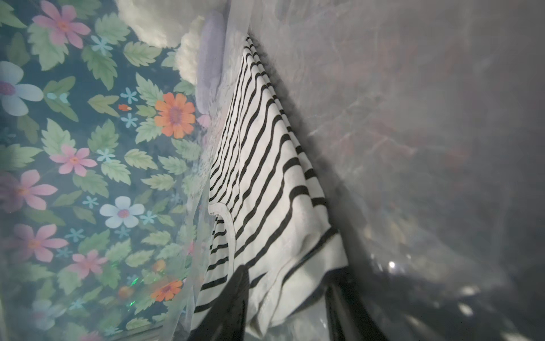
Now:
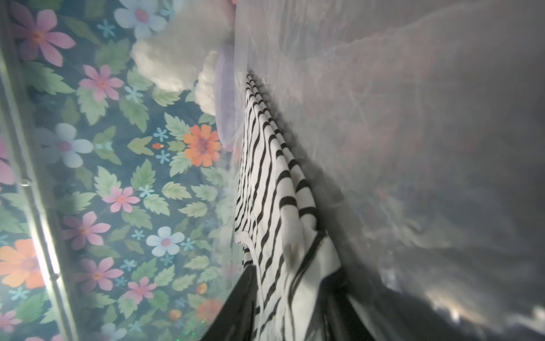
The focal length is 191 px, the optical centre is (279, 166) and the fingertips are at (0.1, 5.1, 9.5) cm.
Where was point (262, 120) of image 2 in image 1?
[261, 82]
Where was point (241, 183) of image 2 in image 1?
[222, 153]
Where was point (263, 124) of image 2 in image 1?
[261, 87]
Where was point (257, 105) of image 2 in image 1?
[255, 66]
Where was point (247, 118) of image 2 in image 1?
[238, 84]
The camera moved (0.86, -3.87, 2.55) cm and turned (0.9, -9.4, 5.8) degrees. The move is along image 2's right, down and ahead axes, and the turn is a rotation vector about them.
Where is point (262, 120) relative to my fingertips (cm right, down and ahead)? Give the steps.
In image 1: (261, 82)
Lens distortion: small, but non-square pixels can throw off triangulation
Depth ≈ 13.7 cm
Right of the camera ≈ -1.2 cm
Down from the camera ≈ -3.1 cm
Offset = (right, down, depth) − fingertips = (-1.2, -3.1, 13.7) − (0.1, 5.1, 9.5) = (-1.3, -8.2, 4.2) cm
Is that point where the fingertips would close? no
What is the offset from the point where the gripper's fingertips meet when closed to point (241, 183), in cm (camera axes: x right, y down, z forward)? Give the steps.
In image 1: (222, 153)
Lens distortion: small, but non-square pixels can throw off triangulation
Depth ≈ 20.8 cm
Right of the camera ≈ -4.1 cm
Down from the camera ≈ 1.7 cm
Offset = (right, down, depth) − fingertips = (-4.1, 1.7, 20.8) − (0.1, 5.1, 9.5) = (-4.2, -3.4, 11.3) cm
Is that point where the fingertips would close? no
